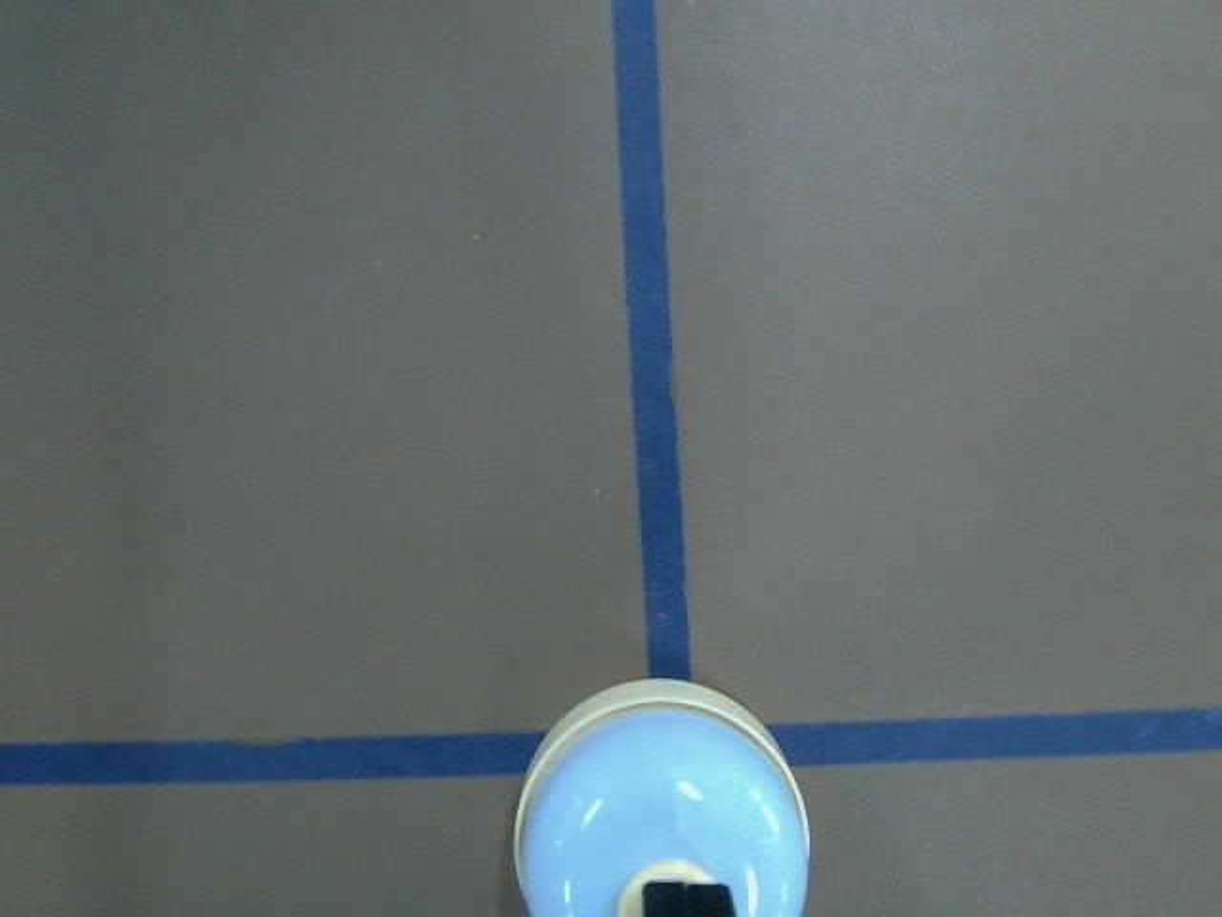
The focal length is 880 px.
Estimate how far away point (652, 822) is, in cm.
16.8
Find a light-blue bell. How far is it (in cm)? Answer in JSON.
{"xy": [659, 812], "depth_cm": 16.8}
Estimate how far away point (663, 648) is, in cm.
20.5
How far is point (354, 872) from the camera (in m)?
0.206
